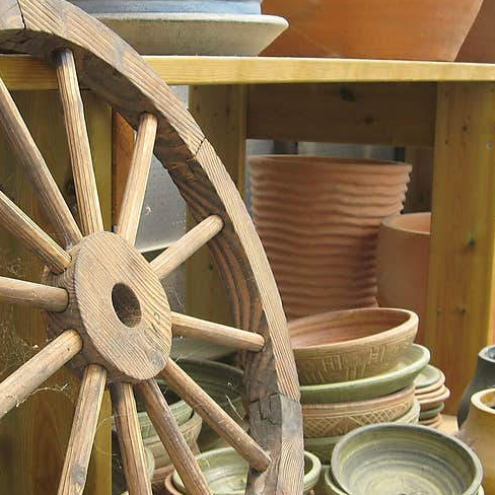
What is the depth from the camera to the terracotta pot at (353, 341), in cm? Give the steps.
Edges: (292, 351), (417, 333)
Physical size across the view ≈ 23.7 cm
Size in the image = sqrt((417 - 292)^2 + (351 - 333)^2) = 126 px
Focal length ≈ 1130 px
Depth = focal length * physical size / size in the image = 1130 * 23.7 / 126 = 212.5 cm
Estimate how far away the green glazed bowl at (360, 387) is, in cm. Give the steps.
Edges: (303, 405), (430, 357)
Physical size across the view ≈ 25.5 cm
Size in the image = sqrt((430 - 303)^2 + (405 - 357)^2) = 136 px
Depth = focal length * physical size / size in the image = 1130 * 25.5 / 136 = 211.9 cm
